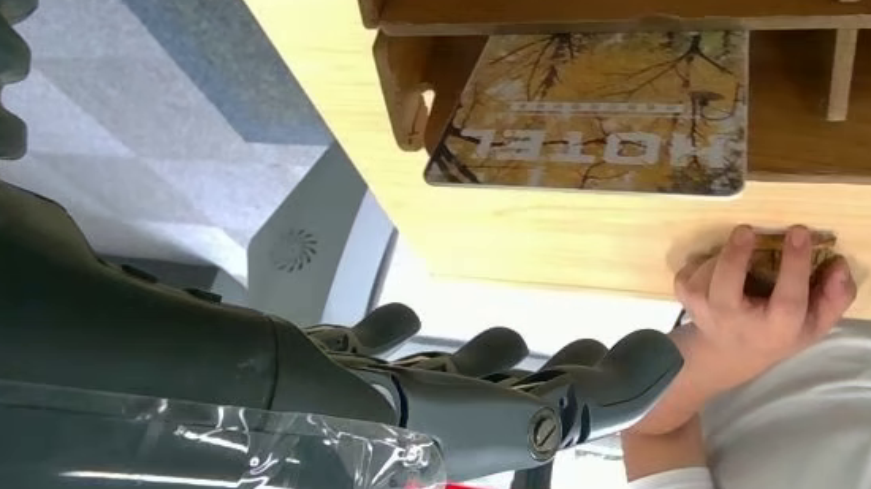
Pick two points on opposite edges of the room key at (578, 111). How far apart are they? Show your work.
True size ≈ 5.5 cm
Opposite edges: (455, 111), (746, 111)
Size in the image = 746 - 455 = 291 px
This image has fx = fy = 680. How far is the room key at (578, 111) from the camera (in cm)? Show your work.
Depth = focal length · true size / size in the image = 680 · 5.5 / 291 = 12.9 cm
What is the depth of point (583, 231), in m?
0.510
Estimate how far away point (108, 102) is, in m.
2.167
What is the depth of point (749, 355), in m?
0.533
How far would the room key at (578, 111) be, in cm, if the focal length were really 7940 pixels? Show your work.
Depth = focal length · true size / size in the image = 7940 · 5.5 / 291 = 150.1 cm
